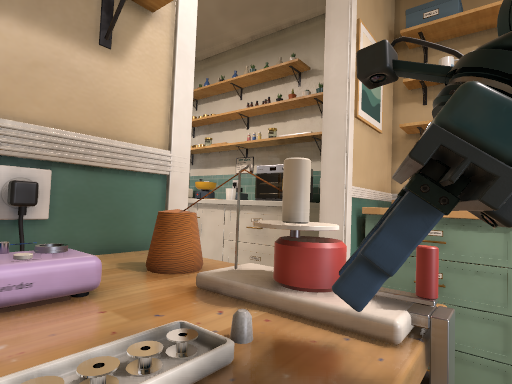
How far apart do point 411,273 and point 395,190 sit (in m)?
0.802

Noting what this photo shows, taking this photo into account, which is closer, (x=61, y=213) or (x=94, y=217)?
(x=61, y=213)

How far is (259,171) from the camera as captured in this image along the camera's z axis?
2302 millimetres

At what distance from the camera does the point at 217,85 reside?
3.013 meters

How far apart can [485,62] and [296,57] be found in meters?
2.743

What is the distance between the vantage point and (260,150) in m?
2.869

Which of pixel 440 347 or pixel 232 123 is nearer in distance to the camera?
pixel 440 347

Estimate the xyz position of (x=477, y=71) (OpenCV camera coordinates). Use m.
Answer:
(0.125, -0.068, 0.177)

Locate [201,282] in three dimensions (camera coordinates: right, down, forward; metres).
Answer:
(-0.066, 0.110, 0.382)

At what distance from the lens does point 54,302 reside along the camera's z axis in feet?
1.039

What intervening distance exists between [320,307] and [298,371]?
8.8cm

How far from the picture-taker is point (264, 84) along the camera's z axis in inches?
113.60

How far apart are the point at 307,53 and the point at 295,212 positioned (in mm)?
2583

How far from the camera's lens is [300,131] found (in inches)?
103.06

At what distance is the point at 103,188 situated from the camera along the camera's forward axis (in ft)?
2.000

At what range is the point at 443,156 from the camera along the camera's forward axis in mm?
167

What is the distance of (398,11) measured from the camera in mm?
2184

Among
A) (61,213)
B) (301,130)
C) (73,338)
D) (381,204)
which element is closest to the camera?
(73,338)

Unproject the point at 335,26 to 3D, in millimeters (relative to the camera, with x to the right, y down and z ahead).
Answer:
(405, -844, 1604)

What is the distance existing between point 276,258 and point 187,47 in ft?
2.013

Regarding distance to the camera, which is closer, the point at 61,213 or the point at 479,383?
the point at 61,213

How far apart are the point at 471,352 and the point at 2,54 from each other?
69.13 inches

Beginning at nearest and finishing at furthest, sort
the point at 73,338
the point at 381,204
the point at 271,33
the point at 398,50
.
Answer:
the point at 73,338 < the point at 381,204 < the point at 398,50 < the point at 271,33
